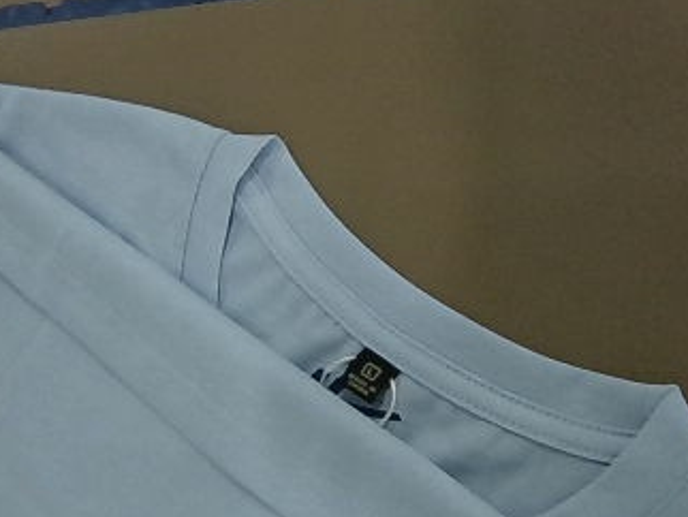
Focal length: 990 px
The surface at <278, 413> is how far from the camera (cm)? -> about 32 centimeters
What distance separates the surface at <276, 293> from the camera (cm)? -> about 34 centimeters
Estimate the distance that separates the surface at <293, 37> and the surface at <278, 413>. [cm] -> about 13 centimeters
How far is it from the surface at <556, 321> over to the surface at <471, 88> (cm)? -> about 8 centimeters
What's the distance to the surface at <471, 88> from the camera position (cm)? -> about 32 centimeters
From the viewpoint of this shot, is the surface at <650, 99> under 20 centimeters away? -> no
